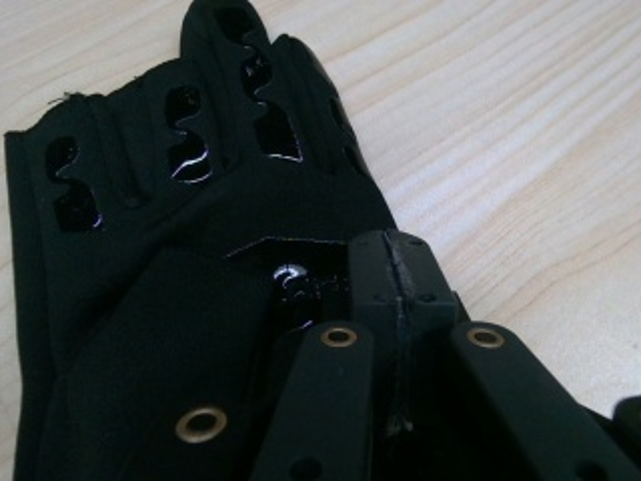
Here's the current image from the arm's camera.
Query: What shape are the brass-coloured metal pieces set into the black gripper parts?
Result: They are round rings with a hole in the middle.
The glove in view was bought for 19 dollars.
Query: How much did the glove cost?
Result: The glove cost 19 dollars.
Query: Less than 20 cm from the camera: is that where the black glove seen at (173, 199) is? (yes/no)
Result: Yes.
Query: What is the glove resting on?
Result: A light wood-grain surface.
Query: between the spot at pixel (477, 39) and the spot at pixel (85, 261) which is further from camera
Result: The spot at pixel (477, 39), I'd say.
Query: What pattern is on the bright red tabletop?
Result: The tabletop isn't red; it's pale with a wood grain.
